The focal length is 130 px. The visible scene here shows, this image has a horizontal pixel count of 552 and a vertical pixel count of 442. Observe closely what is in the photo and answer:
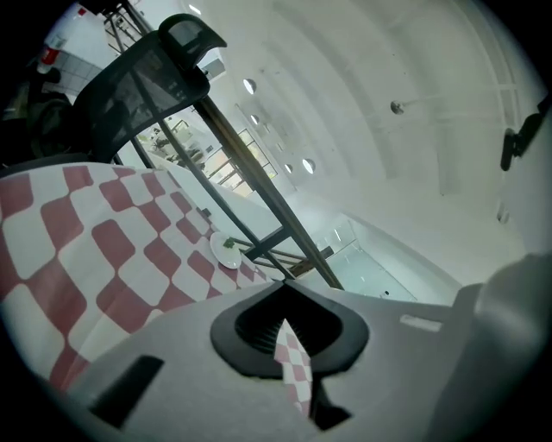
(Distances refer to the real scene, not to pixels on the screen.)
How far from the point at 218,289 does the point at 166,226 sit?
0.23m

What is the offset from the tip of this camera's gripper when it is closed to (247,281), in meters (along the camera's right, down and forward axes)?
(-0.130, 0.199, 0.385)

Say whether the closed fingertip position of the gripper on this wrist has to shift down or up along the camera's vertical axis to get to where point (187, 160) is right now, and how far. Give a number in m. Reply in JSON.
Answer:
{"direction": "up", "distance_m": 0.330}

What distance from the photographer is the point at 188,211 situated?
1.387 feet

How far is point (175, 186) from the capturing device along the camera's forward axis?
41.8 cm

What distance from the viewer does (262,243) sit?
704 mm

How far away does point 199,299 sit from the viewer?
26.4 centimetres

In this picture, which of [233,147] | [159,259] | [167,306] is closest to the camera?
[167,306]

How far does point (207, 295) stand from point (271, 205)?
0.45 m

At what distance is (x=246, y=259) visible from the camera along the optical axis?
23.44 inches

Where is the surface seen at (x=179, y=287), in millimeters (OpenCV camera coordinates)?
(-224, 156, 238)

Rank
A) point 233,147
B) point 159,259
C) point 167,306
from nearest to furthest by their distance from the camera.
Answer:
point 167,306
point 159,259
point 233,147

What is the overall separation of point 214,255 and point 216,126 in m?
0.52

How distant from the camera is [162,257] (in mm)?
241

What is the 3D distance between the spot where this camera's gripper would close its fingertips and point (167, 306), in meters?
0.27

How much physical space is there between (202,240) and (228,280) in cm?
16.2

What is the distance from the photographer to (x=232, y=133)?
47.6 cm

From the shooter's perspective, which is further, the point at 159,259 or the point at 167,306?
the point at 159,259

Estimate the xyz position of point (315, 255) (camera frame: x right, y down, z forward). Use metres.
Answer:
(0.222, 0.211, 0.747)

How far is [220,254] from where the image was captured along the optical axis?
45.3 cm

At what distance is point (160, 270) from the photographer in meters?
0.22

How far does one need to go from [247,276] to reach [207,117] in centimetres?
70.1

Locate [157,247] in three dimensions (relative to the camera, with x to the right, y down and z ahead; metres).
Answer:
(-0.286, 0.066, 0.242)

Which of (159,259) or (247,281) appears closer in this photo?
(159,259)

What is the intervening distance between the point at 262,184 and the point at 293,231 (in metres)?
0.29
